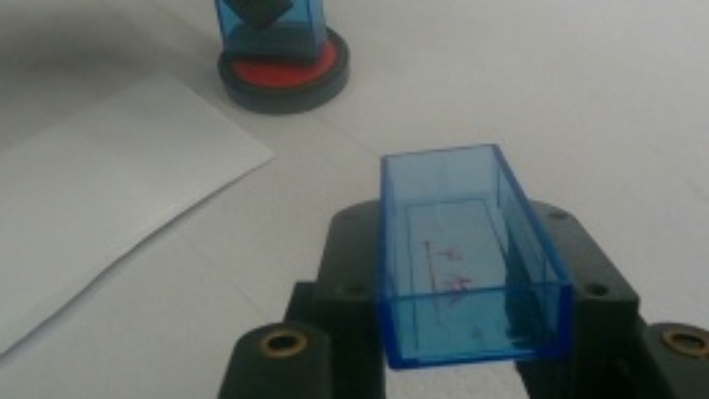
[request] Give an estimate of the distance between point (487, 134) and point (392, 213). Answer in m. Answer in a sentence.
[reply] Going straight from point (487, 134) to point (392, 213) covers 0.191 m.
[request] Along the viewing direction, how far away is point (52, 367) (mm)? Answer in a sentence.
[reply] The distance from the camera to point (52, 367) is 219 mm.
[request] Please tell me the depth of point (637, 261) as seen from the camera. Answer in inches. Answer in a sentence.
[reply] Along the camera's viewing axis, point (637, 261) is 9.1 in out.
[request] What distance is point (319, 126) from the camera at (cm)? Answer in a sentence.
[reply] In camera coordinates, point (319, 126) has a depth of 29.7 cm.
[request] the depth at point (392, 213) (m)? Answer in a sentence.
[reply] The estimated depth of point (392, 213) from the camera is 0.108 m.
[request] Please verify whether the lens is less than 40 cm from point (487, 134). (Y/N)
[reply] Y
